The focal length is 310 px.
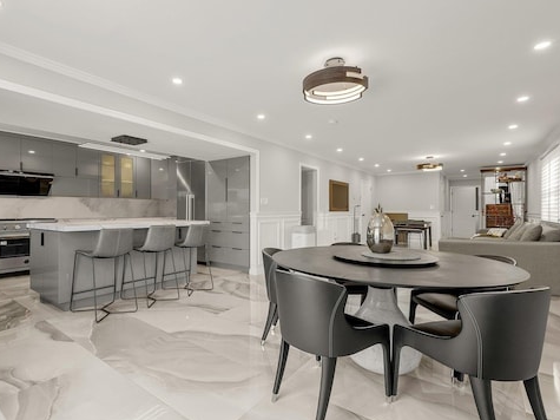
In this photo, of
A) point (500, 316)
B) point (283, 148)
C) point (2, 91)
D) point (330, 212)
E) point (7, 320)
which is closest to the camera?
point (500, 316)

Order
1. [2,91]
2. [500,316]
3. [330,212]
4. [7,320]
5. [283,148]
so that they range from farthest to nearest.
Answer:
[330,212]
[283,148]
[7,320]
[2,91]
[500,316]

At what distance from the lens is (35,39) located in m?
2.19

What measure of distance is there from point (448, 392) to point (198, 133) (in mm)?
3783

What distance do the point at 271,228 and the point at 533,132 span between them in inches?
182

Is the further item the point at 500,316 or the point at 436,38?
the point at 436,38

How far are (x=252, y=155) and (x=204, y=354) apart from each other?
3647 mm

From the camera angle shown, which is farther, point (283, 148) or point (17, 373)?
point (283, 148)

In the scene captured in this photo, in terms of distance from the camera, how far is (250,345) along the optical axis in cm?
254

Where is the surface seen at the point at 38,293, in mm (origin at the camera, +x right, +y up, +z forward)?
(-3021, -1036, 3550)

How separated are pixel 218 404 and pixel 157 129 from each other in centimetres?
307

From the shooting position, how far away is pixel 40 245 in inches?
135

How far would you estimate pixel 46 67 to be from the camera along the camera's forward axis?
2.55 m

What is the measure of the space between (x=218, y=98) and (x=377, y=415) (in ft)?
10.8

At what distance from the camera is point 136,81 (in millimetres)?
3011

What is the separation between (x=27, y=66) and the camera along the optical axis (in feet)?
8.04

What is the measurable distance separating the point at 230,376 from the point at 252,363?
0.75ft

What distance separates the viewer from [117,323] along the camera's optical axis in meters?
2.88

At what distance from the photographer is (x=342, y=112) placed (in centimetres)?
425

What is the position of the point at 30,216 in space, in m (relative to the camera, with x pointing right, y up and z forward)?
(-4.40, -0.11, 4.96)

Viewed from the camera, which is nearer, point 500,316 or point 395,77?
point 500,316

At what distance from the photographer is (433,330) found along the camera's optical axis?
1.75m

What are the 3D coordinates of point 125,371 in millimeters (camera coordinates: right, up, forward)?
(-1074, -1110, 2037)
